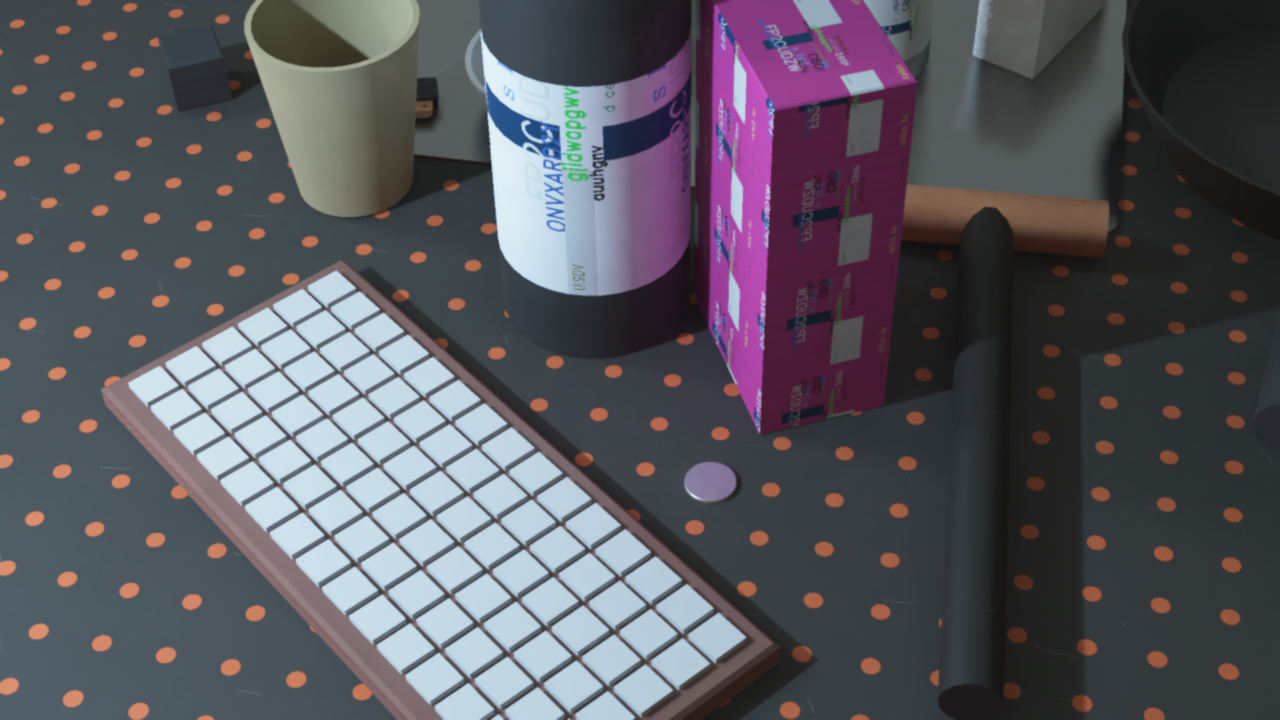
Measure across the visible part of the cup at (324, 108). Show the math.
True size ≈ 6.8 cm
Edge pixels: (271, 108), (415, 108)
Apparent size = 415 - 271 = 144 px
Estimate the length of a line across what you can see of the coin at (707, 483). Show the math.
True size ≈ 2.2 cm
Edge pixels: (684, 483), (736, 483)
Apparent size = 736 - 684 = 52 px
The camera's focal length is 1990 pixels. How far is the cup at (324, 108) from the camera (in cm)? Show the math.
Depth = focal length * true size / apparent size = 1990 * 6.8 / 144 = 94.0 cm
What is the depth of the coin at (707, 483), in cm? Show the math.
Depth = focal length * true size / apparent size = 1990 * 2.2 / 52 = 84.2 cm
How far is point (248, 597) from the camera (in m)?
0.816
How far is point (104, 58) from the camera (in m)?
1.078
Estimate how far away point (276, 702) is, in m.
0.779
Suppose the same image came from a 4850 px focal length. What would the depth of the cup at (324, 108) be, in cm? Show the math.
Depth = focal length * true size / apparent size = 4850 * 6.8 / 144 = 229.0 cm
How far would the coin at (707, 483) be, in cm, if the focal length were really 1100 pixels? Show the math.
Depth = focal length * true size / apparent size = 1100 * 2.2 / 52 = 46.5 cm
